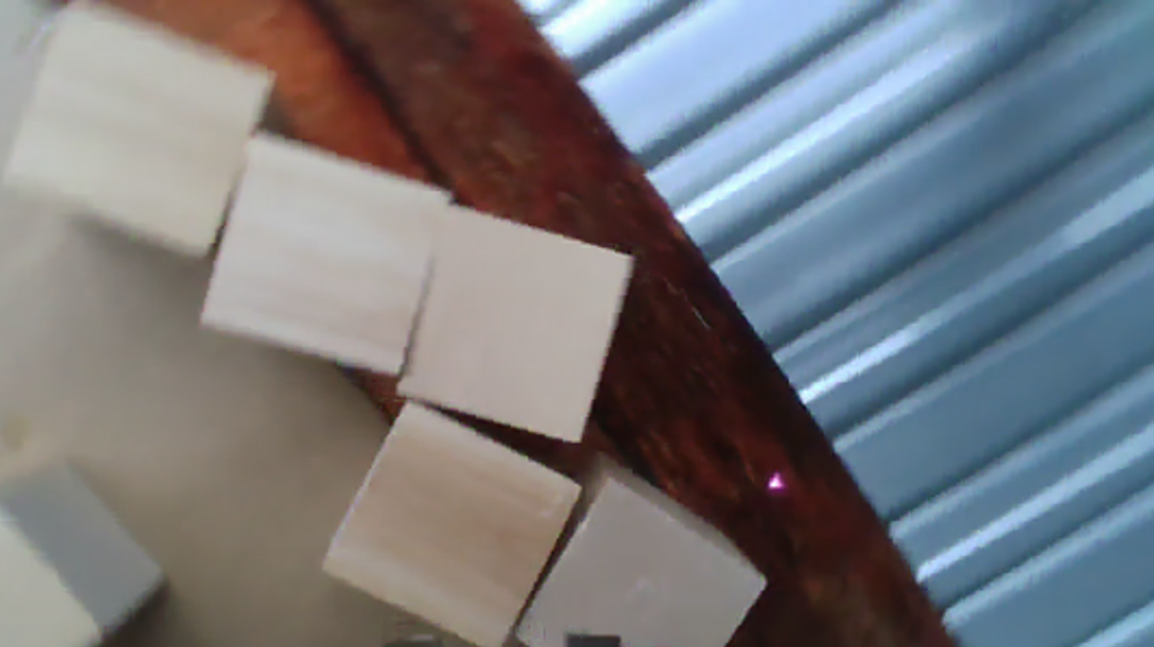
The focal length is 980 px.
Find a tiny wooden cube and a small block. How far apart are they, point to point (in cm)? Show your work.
Tiny wooden cube: pixel (5, 589), depth ≈ 29.2 cm
Small block: pixel (450, 530), depth ≈ 29.6 cm
Offset across the image ≈ 13.3 cm
Depth offset = 29.6 - 29.2 = 0.4 cm
Straight-line distance = sqrt(offset across the image^2 + depth offset^2) = sqrt(13.3^2 + 0.4^2) = 13.3 cm
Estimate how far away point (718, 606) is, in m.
0.30
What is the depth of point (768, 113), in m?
0.36
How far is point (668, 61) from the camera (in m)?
0.35
